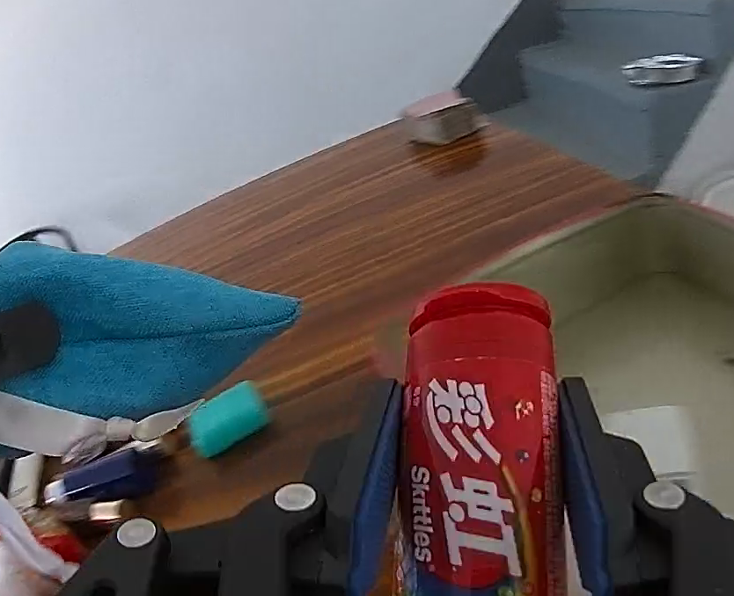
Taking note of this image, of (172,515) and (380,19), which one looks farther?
(380,19)

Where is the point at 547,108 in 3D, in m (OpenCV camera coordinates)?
(0.627, -0.675, 1.765)

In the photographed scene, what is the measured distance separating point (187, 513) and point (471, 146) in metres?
0.500

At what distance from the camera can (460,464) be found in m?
0.096

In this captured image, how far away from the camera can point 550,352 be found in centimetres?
11.3

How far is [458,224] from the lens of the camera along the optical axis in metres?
0.454

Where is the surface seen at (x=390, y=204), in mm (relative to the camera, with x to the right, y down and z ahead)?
(23, -95, 550)

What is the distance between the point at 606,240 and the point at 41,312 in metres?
0.268

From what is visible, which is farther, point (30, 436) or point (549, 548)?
point (30, 436)

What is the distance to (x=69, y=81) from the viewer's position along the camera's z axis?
1.756 metres

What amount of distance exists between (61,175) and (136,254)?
152.9 centimetres

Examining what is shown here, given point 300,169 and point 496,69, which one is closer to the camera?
point 300,169

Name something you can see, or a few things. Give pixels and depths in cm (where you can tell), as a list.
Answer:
- white packet (649, 438)
- red candy tube (478, 499): 9.1 cm

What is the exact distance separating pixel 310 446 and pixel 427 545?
21.3cm

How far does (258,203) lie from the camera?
0.731 m

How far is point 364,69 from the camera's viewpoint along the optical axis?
185.3cm

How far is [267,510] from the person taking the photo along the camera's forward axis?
0.080 meters

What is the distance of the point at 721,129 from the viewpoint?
1.106 m
